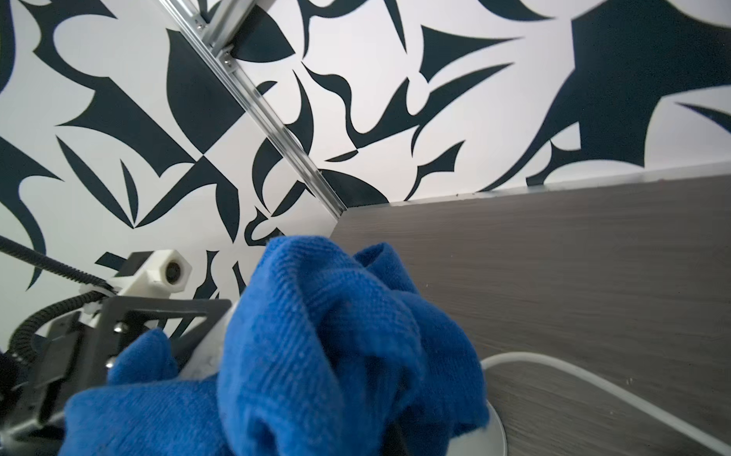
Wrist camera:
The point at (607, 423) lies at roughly 21 centimetres from the camera.
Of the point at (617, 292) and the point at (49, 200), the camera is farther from the point at (49, 200).
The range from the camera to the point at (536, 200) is 38 centimetres.
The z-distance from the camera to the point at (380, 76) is 39 centimetres.
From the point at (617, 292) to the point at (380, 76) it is 37 centimetres.
